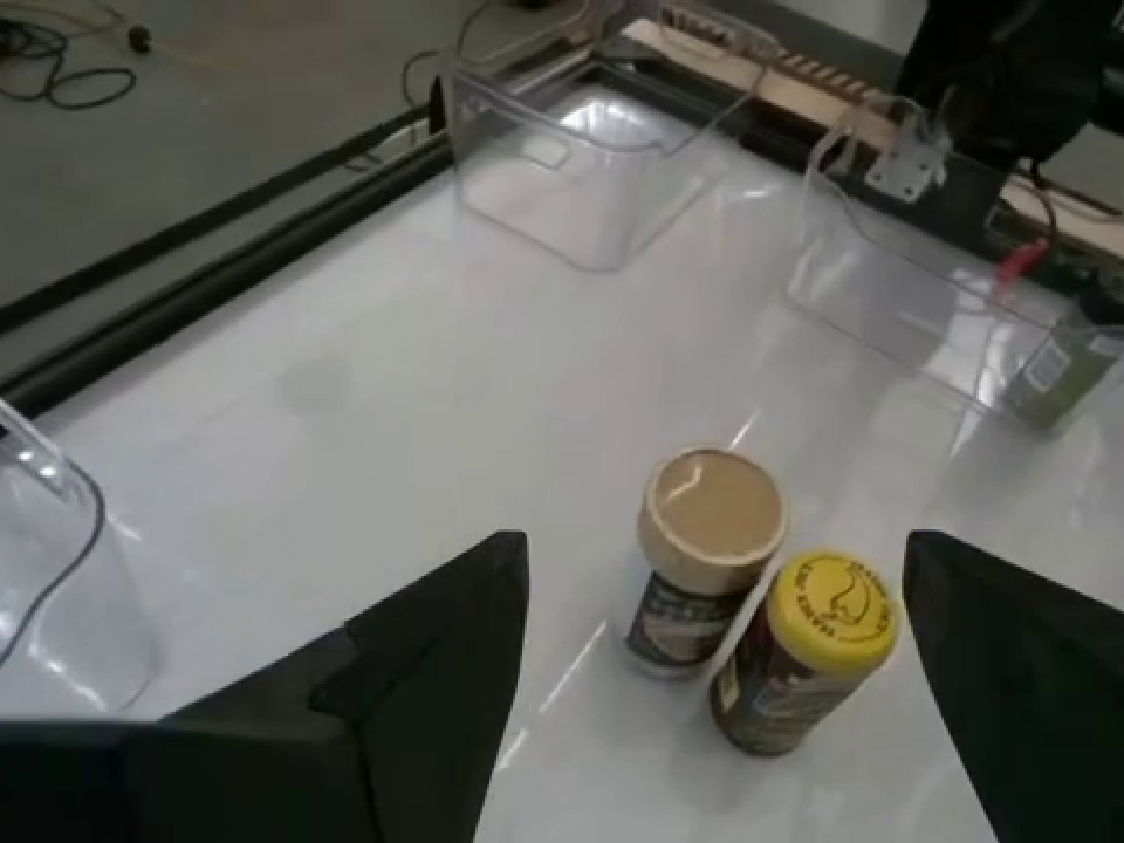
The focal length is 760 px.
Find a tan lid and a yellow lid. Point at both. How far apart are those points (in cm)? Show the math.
Tan lid: at (713, 521), depth ≈ 29.5 cm
Yellow lid: at (825, 614), depth ≈ 27.8 cm
Offset across the image ≈ 5.1 cm
Depth offset = 29.5 - 27.8 = 1.7 cm
Straight-line distance = sqrt(offset across the image^2 + depth offset^2) = sqrt(5.1^2 + 1.7^2) = 5.4 cm
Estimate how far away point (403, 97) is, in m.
2.349
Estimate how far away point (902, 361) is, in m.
0.549
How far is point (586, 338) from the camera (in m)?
0.509
